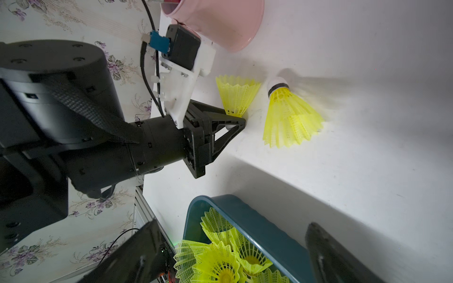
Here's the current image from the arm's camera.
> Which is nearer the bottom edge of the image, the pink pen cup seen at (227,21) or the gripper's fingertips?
The gripper's fingertips
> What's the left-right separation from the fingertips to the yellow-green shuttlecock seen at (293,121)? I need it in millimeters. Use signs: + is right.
77
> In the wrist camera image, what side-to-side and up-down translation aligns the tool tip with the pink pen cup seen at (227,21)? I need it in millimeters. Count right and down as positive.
-2, -126
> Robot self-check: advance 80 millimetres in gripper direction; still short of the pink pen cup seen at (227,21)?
Yes
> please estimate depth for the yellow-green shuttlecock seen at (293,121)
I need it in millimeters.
188
